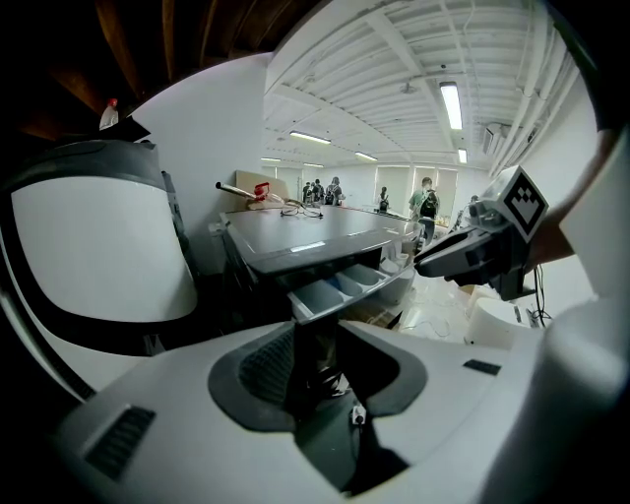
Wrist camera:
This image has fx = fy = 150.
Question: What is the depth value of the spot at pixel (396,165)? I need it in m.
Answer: I'd estimate 5.000 m.

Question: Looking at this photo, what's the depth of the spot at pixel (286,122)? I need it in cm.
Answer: Depth: 285.5 cm.

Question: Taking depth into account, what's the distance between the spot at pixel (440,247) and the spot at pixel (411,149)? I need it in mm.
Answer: Just about 5586 mm.

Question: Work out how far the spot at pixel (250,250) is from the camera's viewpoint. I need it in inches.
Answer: The depth is 7.9 in.

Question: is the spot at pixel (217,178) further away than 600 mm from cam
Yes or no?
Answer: Yes.

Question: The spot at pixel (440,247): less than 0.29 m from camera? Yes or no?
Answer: Yes.

